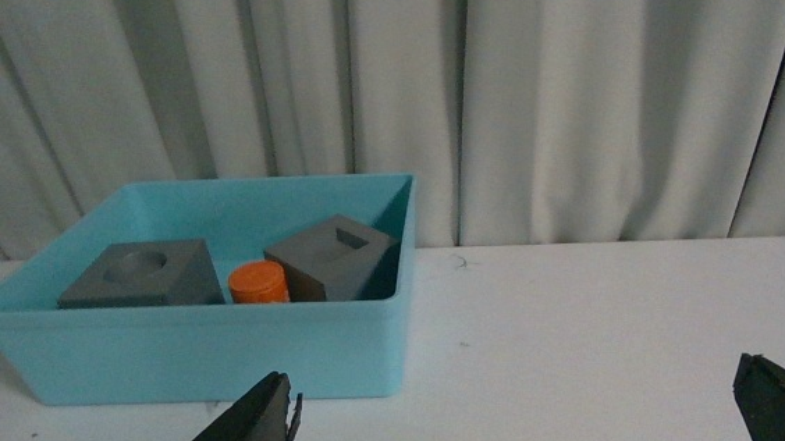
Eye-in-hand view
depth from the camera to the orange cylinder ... 45.3 centimetres
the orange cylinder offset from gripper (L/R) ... 16.3 centimetres left
